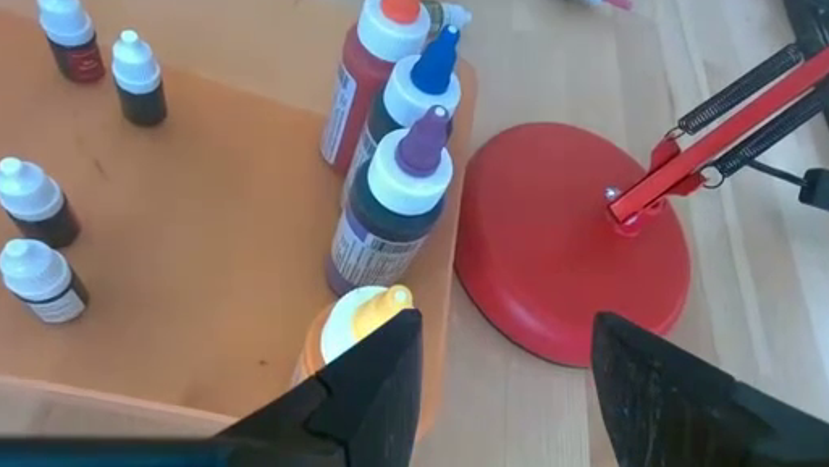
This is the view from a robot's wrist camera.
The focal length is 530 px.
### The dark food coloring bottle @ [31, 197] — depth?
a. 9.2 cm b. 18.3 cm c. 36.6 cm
b.

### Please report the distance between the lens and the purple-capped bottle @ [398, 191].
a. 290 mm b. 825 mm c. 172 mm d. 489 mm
c.

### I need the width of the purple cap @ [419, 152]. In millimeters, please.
13 mm

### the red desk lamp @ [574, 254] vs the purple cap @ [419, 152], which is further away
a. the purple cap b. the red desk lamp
b.

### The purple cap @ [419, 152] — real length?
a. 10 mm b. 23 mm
b.

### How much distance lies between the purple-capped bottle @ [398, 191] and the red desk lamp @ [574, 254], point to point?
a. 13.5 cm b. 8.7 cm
a.

